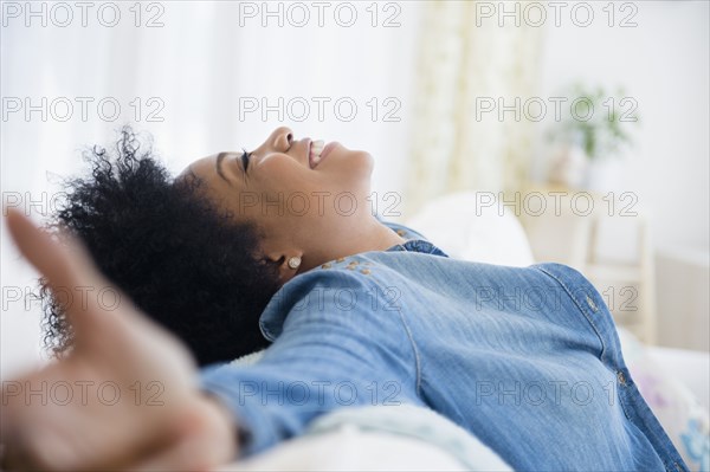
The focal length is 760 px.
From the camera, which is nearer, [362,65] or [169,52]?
[169,52]

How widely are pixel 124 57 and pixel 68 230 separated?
1860mm

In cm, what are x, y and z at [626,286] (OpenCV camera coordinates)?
(143, 27, 398)

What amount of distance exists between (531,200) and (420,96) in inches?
30.6

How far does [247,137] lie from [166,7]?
60 cm

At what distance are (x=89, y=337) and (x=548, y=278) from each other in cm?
79

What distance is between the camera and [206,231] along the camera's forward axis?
3.21 ft

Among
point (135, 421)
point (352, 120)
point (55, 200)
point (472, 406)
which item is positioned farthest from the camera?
point (352, 120)

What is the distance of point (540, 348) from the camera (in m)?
0.97

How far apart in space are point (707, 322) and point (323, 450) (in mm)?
3112

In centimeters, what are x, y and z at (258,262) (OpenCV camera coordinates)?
(-13, 4, 105)

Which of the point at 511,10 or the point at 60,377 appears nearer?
the point at 60,377

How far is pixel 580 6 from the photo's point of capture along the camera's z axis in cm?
393

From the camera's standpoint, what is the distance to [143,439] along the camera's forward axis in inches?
15.0

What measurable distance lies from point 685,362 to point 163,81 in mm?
2025

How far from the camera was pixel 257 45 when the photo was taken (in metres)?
3.09

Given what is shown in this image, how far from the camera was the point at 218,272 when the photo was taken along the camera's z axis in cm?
94

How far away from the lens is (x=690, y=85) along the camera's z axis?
393 centimetres

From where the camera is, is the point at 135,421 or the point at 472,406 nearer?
the point at 135,421

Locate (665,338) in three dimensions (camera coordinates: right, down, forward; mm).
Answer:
(1521, 504, 3715)

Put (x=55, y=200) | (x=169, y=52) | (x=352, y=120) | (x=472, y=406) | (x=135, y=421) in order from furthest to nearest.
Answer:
1. (x=352, y=120)
2. (x=169, y=52)
3. (x=55, y=200)
4. (x=472, y=406)
5. (x=135, y=421)

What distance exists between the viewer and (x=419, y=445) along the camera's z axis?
574mm

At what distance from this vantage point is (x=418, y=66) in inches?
150
